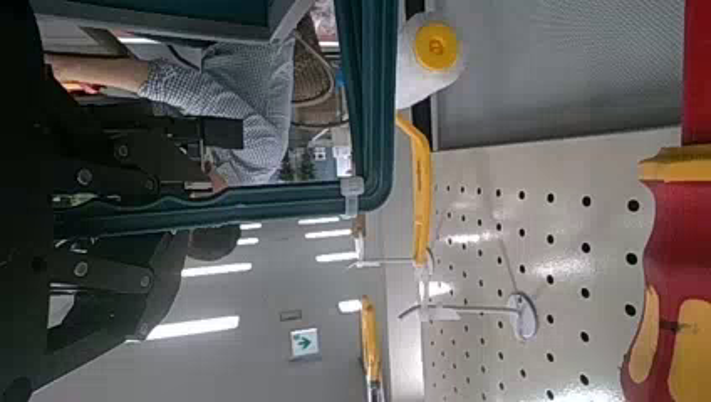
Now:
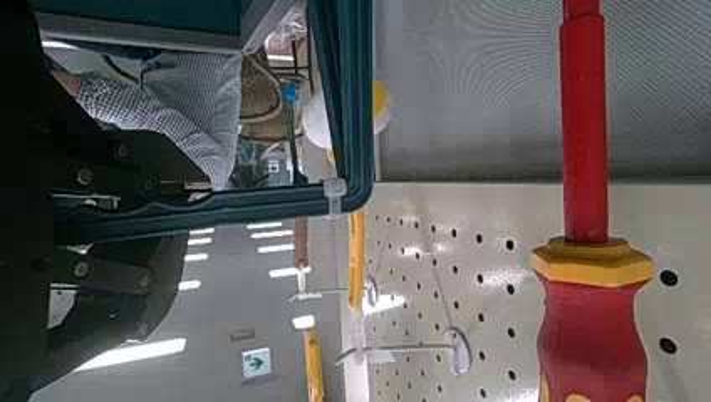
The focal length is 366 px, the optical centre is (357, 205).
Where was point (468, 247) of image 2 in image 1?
[538, 208]
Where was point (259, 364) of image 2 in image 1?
[306, 343]
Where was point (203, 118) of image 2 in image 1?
[259, 100]
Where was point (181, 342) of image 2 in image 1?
[235, 319]
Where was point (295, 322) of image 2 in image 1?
[342, 306]
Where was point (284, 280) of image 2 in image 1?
[330, 265]
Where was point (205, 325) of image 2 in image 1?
[256, 305]
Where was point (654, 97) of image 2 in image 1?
out of view
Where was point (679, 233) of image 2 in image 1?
out of view
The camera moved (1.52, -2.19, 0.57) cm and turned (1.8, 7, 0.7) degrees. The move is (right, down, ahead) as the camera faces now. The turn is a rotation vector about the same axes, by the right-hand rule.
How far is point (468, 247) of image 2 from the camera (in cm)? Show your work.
In image 1: (538, 208)
Lens distortion: small
With the camera's turn undone = (538, 208) rotated by (-1.8, -7, -0.7) degrees = (485, 217)
Parallax in y = 217 - 247 = -30 px
Pixels from centre = 217 - 205 = 12 px
Depth = (focal length * move down - pixels from centre * move ahead) / parallax = (366 * (-2.19) - 12 * 0.57) / (-30) = (-801.54 - 6.84) / (-30) = -808.38 / (-30) = 26.9 cm
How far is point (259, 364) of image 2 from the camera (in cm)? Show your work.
In image 1: (306, 343)
Lens distortion: small
With the camera's turn undone = (306, 343) rotated by (-1.8, -7, -0.7) degrees = (260, 361)
Parallax in y = 361 - 364 = -3 px, too small to triangulate
Estimated depth: about 332.5 cm
